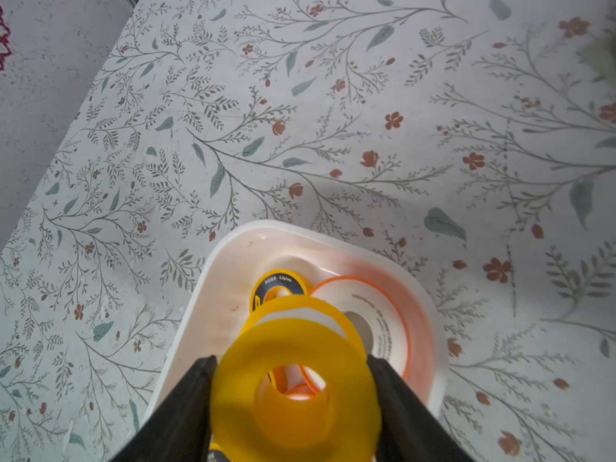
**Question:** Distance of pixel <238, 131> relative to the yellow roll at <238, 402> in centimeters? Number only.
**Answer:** 28.0

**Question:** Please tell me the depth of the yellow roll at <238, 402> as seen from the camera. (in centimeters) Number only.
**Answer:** 8.2

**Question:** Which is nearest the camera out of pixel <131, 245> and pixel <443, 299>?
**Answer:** pixel <443, 299>

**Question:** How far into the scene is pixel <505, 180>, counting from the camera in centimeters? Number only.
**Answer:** 21.1

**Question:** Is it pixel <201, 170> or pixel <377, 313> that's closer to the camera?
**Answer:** pixel <377, 313>

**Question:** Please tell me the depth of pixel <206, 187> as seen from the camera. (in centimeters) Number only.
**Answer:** 29.8

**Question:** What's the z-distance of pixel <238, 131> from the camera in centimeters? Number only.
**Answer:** 30.3

